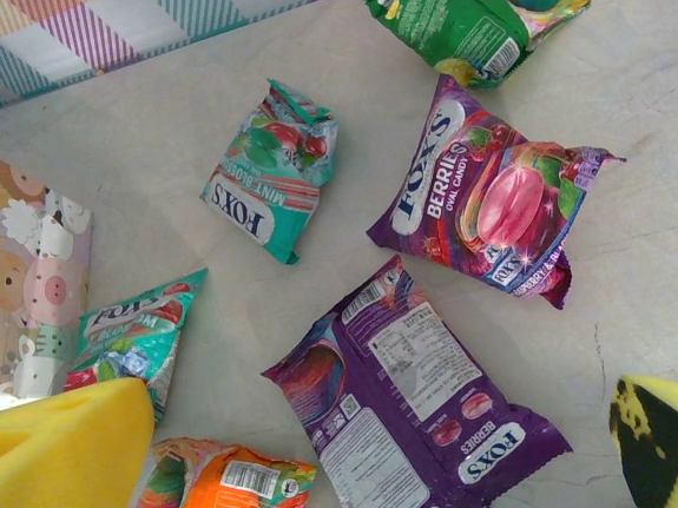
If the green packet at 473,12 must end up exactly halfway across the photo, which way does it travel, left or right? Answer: left
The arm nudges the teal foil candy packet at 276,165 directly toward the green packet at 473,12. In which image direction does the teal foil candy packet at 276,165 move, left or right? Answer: right
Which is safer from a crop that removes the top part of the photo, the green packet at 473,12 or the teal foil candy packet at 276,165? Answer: the teal foil candy packet
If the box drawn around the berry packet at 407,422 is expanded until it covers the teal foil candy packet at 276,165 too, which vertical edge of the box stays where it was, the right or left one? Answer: right
